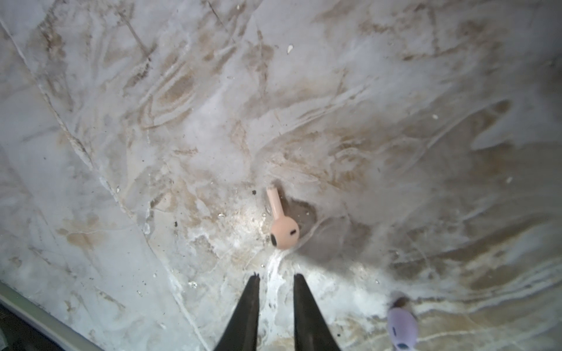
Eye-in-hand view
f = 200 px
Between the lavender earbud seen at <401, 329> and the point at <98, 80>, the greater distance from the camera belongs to the point at <98, 80>.
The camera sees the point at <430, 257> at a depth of 100 millimeters.
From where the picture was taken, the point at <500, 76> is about 82 millimeters away.
